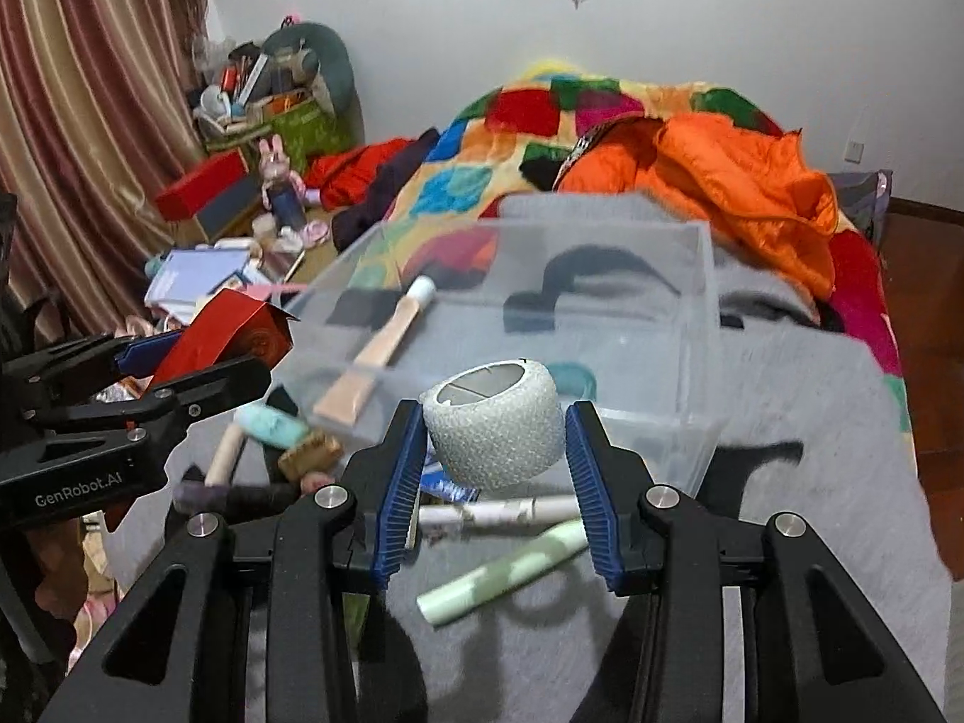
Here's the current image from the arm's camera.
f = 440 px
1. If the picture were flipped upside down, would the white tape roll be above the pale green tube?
no
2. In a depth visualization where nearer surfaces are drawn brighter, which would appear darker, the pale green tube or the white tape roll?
the pale green tube
